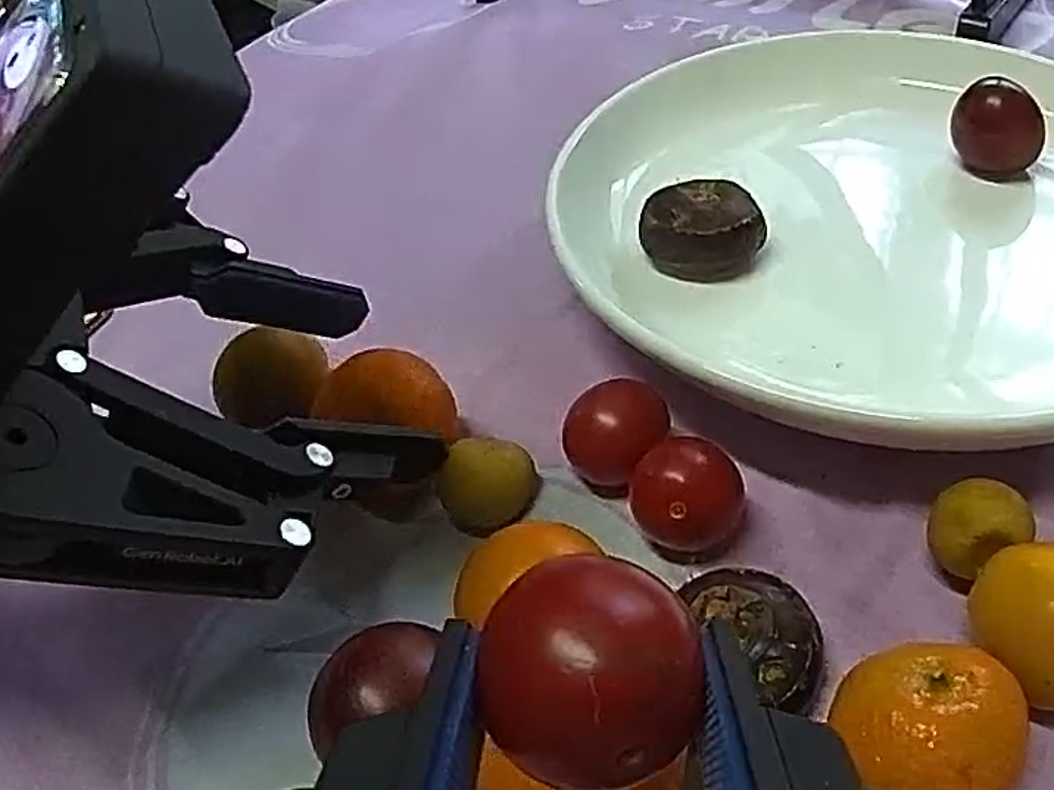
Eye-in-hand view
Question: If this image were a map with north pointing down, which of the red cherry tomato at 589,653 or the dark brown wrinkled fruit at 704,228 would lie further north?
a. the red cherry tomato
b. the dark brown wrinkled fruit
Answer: a

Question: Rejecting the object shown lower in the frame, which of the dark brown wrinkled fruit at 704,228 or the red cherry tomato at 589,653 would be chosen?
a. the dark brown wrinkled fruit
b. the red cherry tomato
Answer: a

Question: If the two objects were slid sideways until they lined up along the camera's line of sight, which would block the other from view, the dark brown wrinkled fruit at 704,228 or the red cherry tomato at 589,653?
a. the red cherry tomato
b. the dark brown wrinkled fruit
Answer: a

